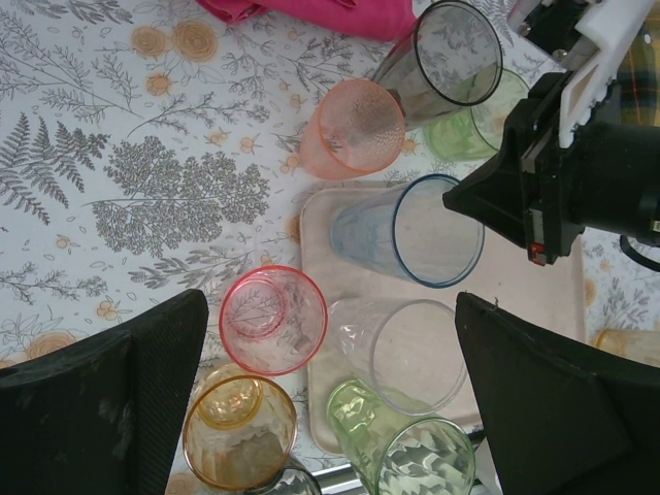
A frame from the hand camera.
The arm's lateral step to align the jaws with the green tumbler located at (402, 454) is 5.3 centimetres right.
